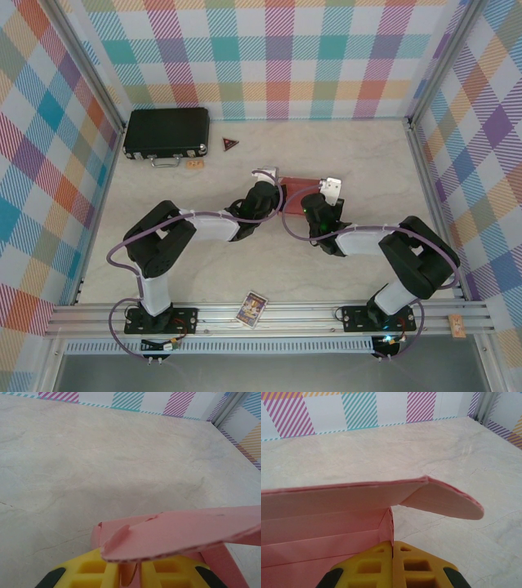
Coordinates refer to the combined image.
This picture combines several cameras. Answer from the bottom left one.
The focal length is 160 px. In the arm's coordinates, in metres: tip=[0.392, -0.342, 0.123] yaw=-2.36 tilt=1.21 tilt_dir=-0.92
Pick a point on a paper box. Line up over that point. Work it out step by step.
Paper box: at (183, 535)
Where the gripper would land: (97, 586)
Gap right in the picture ≈ 0.006 m
Gap up in the picture ≈ -0.009 m (measured parallel to the ground, though from here the point appears above the landing spot)
Picture right, in the arm's axes = (cos(yaw), sin(yaw)) = (cos(-2.36), sin(-2.36)) = (-0.710, -0.704)
Picture up, in the arm's axes = (-sin(yaw), cos(yaw)) = (0.704, -0.710)
Move = gap right × picture right + gap up × picture up = 0.006 × (-0.710, -0.704) + (-0.009) × (0.704, -0.710) = (-0.011, 0.002) m
Goal = tip + move = (0.392, -0.342) + (-0.011, 0.002) = (0.381, -0.340) m
Distance to move = √((-0.011)² + 0.002²) = 0.011 m
Already lined up (within 0.02 m)? 0.011 < 0.02, so yes
